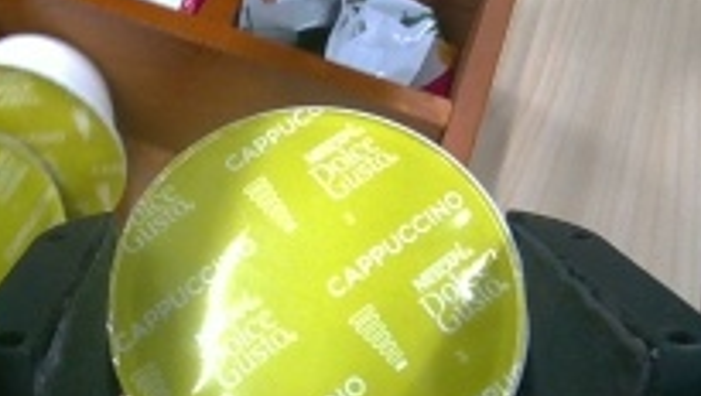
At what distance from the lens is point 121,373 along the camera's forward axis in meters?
0.079

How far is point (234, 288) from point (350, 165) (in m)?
0.019

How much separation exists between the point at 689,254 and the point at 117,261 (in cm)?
18.7

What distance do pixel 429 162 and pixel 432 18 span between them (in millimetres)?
132

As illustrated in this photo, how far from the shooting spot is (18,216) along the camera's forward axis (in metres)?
0.154

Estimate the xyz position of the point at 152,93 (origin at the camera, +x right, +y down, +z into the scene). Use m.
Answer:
(-0.051, -0.027, 0.184)

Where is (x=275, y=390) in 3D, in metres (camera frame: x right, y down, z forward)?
(-0.008, 0.021, 0.079)

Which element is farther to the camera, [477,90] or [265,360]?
[477,90]

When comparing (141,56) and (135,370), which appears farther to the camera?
(141,56)

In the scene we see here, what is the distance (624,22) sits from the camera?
0.274 meters

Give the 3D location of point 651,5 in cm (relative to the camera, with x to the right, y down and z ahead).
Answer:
(10.4, -6.8, 28.2)

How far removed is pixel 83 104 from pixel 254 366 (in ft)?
0.329

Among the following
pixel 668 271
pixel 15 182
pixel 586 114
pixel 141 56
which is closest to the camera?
pixel 15 182

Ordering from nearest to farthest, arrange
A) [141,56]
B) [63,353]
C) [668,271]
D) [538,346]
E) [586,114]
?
[63,353], [538,346], [141,56], [668,271], [586,114]

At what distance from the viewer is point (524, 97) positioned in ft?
0.807

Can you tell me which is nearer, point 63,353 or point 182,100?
point 63,353

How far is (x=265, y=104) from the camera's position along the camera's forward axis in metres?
0.176

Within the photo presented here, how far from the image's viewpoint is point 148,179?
192mm

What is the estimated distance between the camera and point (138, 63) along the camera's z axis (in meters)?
0.177

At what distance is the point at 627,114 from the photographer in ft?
0.819

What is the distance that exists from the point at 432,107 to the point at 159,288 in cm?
10.0

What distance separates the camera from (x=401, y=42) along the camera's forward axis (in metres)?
0.199
